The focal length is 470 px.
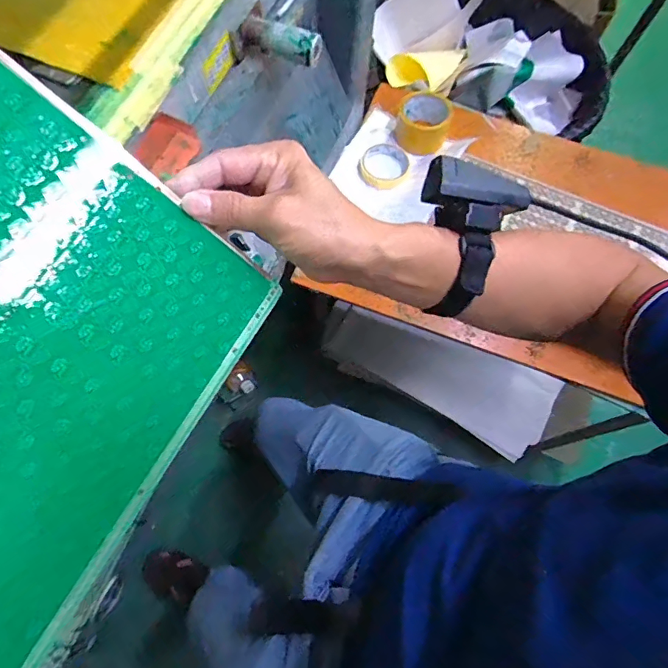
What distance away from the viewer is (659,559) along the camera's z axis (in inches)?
12.73

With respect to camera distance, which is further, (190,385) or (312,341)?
(312,341)

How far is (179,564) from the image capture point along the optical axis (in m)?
1.17

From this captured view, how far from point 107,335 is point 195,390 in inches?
2.35

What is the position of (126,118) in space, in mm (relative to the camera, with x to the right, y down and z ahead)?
(-200, -207, 457)

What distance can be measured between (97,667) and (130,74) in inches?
46.79

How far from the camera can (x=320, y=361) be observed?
4.177 ft

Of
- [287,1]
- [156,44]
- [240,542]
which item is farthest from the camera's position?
[240,542]

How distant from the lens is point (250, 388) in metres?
1.20

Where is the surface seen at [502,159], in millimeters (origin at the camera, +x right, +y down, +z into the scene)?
(319, -330, 908)

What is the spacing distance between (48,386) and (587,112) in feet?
4.25

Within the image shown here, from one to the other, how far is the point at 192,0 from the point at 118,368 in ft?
1.45

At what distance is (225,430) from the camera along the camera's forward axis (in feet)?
4.36

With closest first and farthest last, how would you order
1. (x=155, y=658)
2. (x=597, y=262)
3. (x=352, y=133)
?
(x=597, y=262) < (x=352, y=133) < (x=155, y=658)

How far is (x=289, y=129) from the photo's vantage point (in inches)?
26.76

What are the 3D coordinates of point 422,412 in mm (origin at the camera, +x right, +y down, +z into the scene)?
(229, 204, 1228)

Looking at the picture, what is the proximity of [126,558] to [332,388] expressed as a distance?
647 millimetres

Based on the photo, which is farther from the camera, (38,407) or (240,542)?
(240,542)

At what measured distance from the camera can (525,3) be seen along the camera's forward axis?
1144mm

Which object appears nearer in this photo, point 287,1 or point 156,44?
point 156,44

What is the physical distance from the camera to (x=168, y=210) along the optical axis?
0.945ft

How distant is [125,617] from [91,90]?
3.674 feet

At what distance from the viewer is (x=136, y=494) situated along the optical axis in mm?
272
